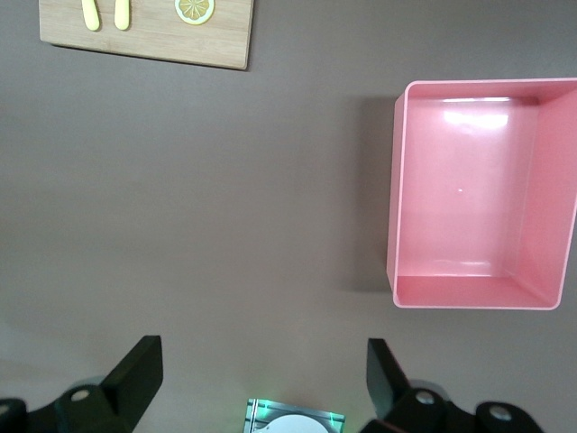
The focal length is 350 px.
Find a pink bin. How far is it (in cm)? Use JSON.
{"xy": [398, 198], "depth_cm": 49.4}
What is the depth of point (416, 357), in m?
0.650
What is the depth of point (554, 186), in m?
0.504
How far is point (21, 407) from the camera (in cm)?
10.8
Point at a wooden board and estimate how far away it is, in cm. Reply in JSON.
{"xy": [153, 41], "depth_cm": 54.5}
